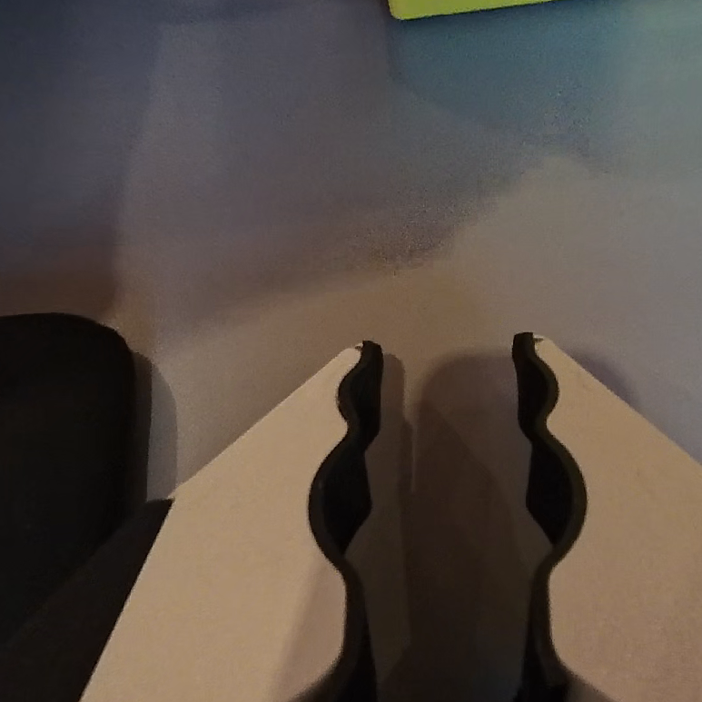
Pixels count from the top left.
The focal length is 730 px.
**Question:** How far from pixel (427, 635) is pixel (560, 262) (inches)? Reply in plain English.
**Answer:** That's roughly 3.6 inches.

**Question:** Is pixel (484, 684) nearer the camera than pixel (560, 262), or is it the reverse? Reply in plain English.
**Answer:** Pixel (484, 684) is the nearer one.

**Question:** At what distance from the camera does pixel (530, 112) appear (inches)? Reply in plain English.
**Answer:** I'd estimate 7.7 inches.

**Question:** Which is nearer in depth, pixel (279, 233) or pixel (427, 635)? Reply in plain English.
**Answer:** Pixel (427, 635) is in front.

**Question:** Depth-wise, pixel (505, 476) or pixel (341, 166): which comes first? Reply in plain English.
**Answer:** It looks like pixel (505, 476) is nearer.

